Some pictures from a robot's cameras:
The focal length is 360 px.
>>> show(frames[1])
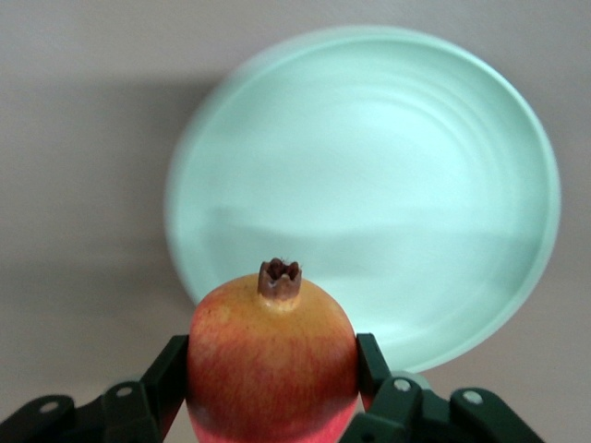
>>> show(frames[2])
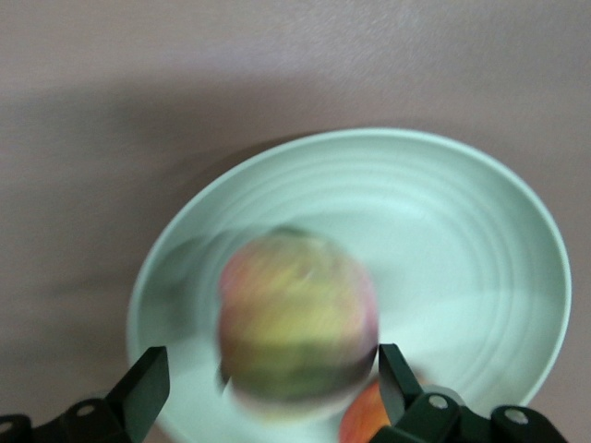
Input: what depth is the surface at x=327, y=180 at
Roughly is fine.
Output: 174 millimetres
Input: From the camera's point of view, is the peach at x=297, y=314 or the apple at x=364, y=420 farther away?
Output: the apple
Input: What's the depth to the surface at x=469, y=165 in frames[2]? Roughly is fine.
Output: 171 millimetres
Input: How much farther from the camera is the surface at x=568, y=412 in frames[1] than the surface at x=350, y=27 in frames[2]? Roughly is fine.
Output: 132 millimetres
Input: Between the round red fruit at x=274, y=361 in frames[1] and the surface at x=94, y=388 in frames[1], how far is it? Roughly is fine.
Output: 249 millimetres
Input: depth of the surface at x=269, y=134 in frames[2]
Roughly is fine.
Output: 171 millimetres
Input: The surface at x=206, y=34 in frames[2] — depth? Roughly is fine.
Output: 153 millimetres
